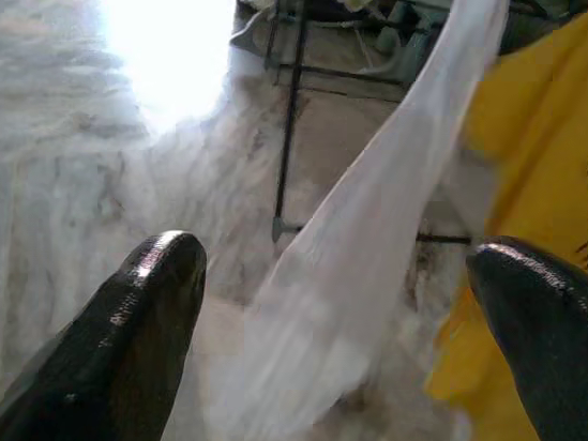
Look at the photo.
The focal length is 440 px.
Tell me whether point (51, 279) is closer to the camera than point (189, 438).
no
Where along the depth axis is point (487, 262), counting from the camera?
around 9.3 cm
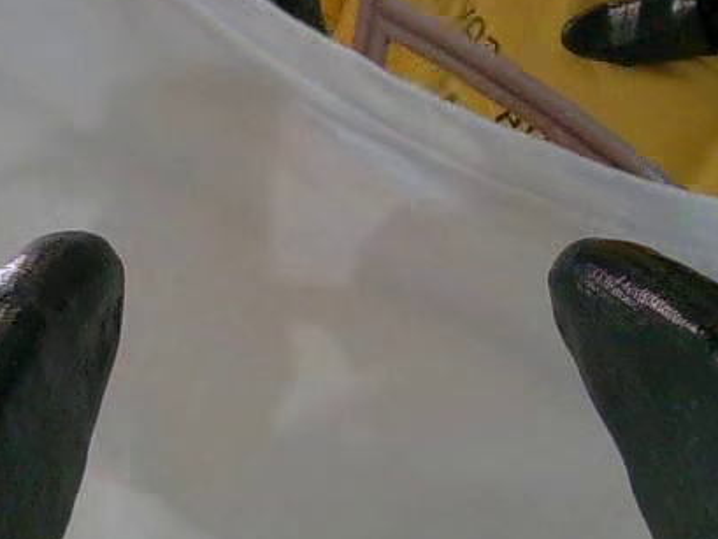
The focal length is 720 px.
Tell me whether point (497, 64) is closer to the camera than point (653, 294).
no
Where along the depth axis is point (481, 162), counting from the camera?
around 14.0 cm
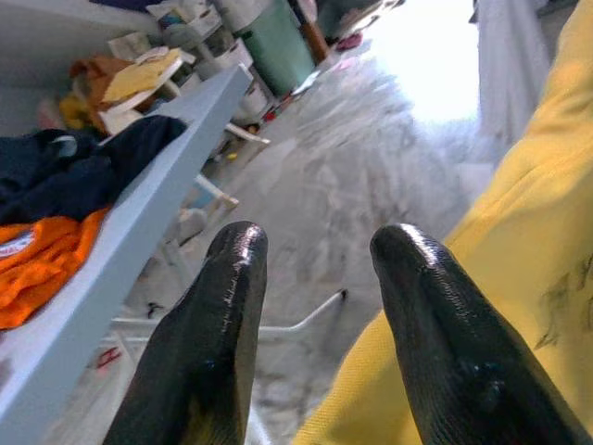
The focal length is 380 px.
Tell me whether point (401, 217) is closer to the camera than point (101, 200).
no
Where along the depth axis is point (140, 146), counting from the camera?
around 58.9 cm
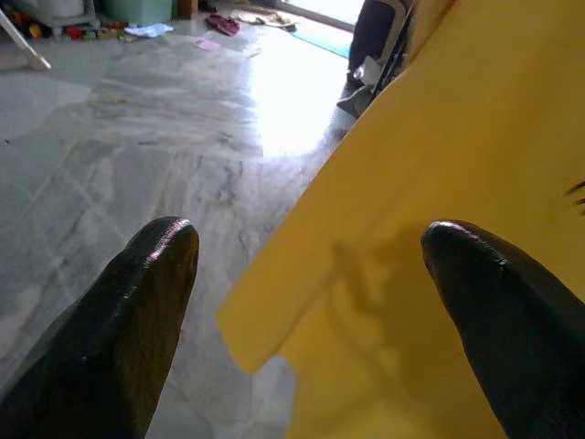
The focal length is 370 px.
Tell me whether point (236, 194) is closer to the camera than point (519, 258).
no
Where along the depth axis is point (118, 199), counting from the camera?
around 102.9 cm
